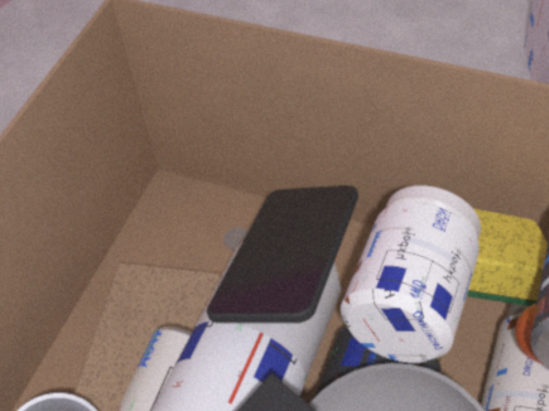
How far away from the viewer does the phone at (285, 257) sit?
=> 57.0 cm
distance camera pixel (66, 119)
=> 65.8 cm
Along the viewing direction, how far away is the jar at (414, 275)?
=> 49.7 cm
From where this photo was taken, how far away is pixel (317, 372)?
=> 69.8 cm
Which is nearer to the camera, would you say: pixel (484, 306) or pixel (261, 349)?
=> Pixel (261, 349)
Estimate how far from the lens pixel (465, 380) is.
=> 68.5 cm
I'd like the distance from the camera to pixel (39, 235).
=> 66.5 cm
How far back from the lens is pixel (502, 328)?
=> 64.9 cm
